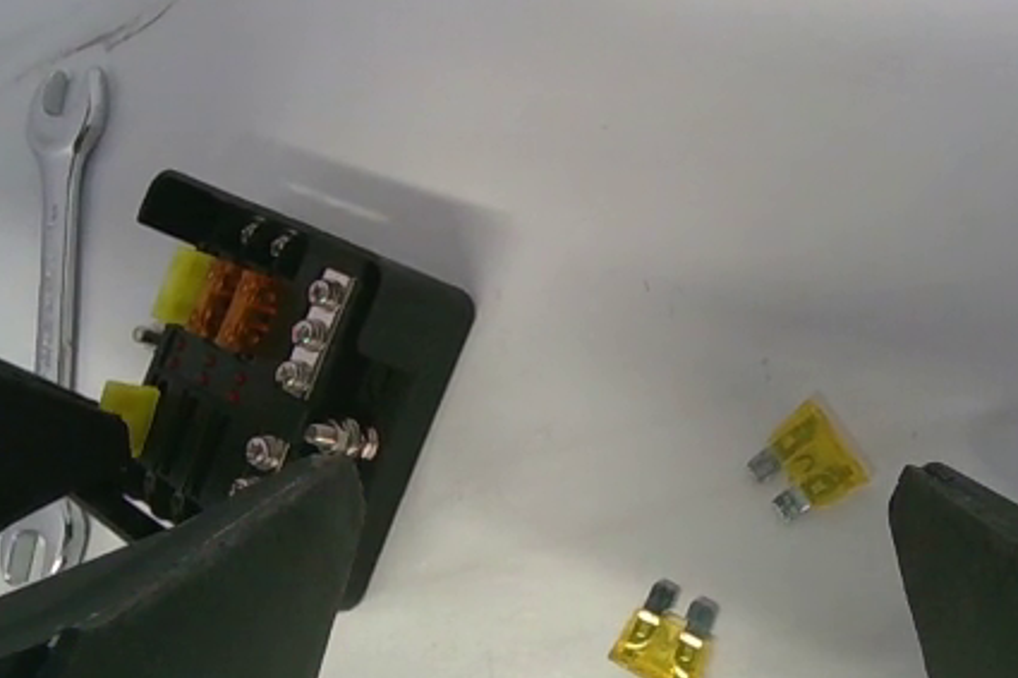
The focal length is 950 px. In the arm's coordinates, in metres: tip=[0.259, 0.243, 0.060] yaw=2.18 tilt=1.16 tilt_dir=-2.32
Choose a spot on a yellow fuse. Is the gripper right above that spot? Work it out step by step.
Yellow fuse: pixel (662, 648)
Spot straight below the gripper: (719, 505)
Offset right in the picture ~ -0.012 m
Offset up in the picture ~ -0.028 m
Picture right, in the arm's axes = (cos(yaw), sin(yaw)) = (cos(2.18), sin(2.18)) = (-0.572, 0.820)
Picture up, in the arm's axes = (-sin(yaw), cos(yaw)) = (-0.820, -0.572)
Move = offset right * picture right + offset up * picture up = -0.012 * (-0.572, 0.820) + (-0.028) * (-0.820, -0.572) = (0.030, 0.006) m
Goal = tip + move = (0.259, 0.243) + (0.030, 0.006) = (0.289, 0.249) m
Length of the move = sqrt(0.030**2 + 0.006**2) = 0.031 m
Lined up (within 0.02 m)? 0.031 >= 0.02, so no
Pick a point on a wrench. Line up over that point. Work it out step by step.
Wrench: pixel (44, 542)
Spot straight below the gripper: (719, 505)
Offset right in the picture ~ -0.211 m
Offset up in the picture ~ -0.004 m
Picture right, in the arm's axes = (cos(yaw), sin(yaw)) = (cos(2.18), sin(2.18)) = (-0.572, 0.820)
Picture up, in the arm's axes = (-sin(yaw), cos(yaw)) = (-0.820, -0.572)
Move = offset right * picture right + offset up * picture up = -0.211 * (-0.572, 0.820) + (-0.004) * (-0.820, -0.572) = (0.124, -0.171) m
Goal = tip + move = (0.259, 0.243) + (0.124, -0.171) = (0.383, 0.072) m
Length of the move = sqrt(0.124**2 + (-0.171)**2) = 0.211 m
Already lined up (within 0.02 m)? 0.211 >= 0.02, so no
